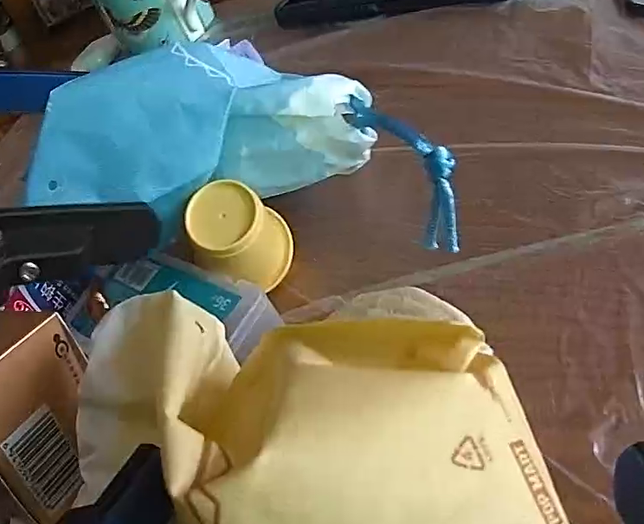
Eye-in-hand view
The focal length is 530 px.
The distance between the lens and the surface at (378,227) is 20.0 centimeters.
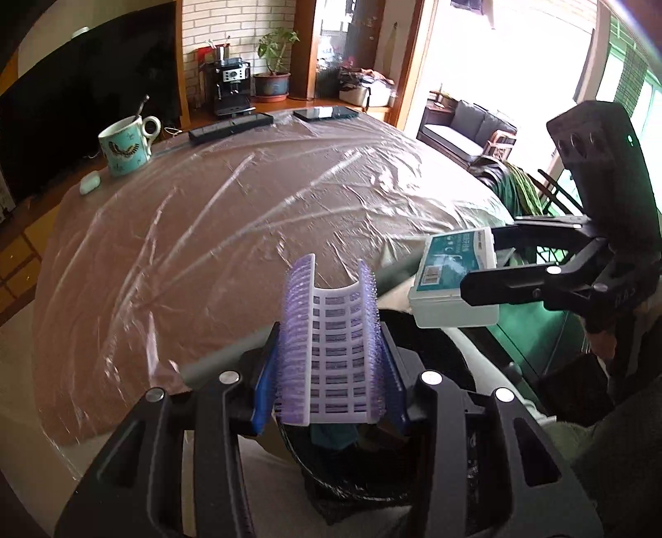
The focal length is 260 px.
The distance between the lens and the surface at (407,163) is 37.6 centimeters.
